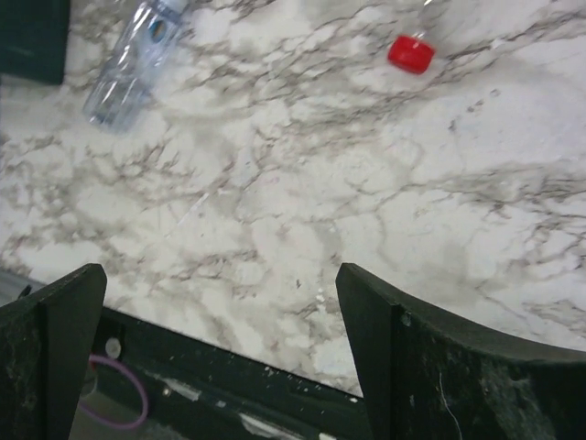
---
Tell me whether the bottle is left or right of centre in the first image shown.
left

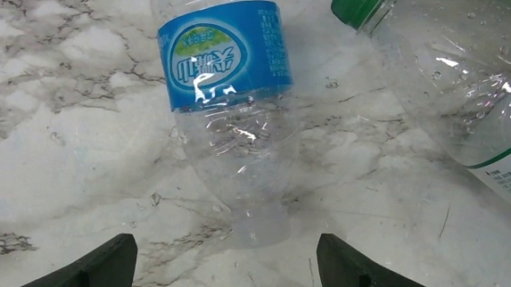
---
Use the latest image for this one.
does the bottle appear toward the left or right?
right

